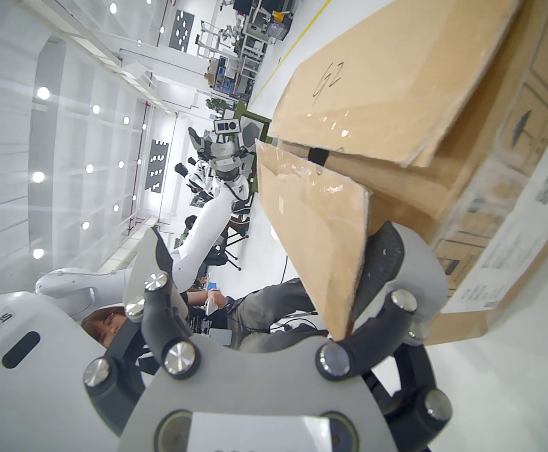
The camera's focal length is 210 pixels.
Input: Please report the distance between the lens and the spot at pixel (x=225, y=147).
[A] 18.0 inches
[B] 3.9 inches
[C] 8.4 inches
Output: A
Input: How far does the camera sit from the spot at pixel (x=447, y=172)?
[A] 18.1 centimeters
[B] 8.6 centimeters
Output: B
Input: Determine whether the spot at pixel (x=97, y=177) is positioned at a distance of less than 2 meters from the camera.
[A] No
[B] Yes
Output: A
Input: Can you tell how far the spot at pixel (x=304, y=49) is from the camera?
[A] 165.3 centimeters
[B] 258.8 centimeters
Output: B
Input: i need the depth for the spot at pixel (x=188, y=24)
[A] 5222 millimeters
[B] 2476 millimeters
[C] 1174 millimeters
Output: A
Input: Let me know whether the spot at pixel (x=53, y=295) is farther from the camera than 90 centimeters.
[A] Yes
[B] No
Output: B
